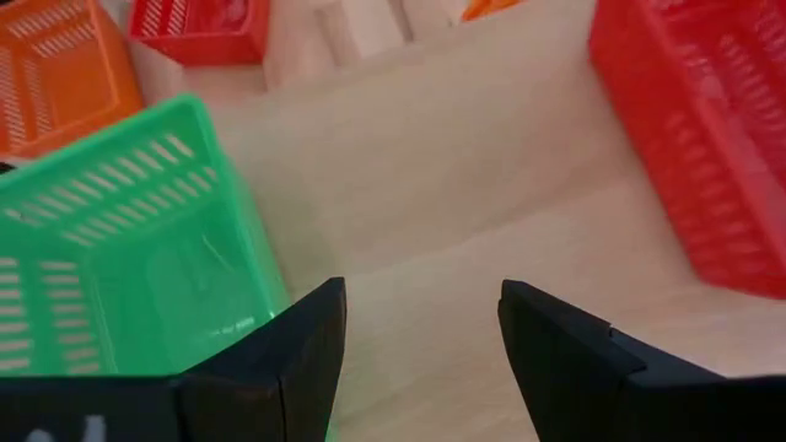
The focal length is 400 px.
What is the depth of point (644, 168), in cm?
19.0
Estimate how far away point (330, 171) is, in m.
0.20
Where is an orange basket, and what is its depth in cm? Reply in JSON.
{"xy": [69, 91], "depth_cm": 39.0}
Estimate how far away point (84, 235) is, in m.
0.19
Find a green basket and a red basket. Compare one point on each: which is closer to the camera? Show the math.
Green basket: pixel (140, 276), depth ≈ 19.5 cm
Red basket: pixel (184, 28), depth ≈ 39.2 cm
Compare the depths: 19.5 < 39.2
Closer to the camera: green basket
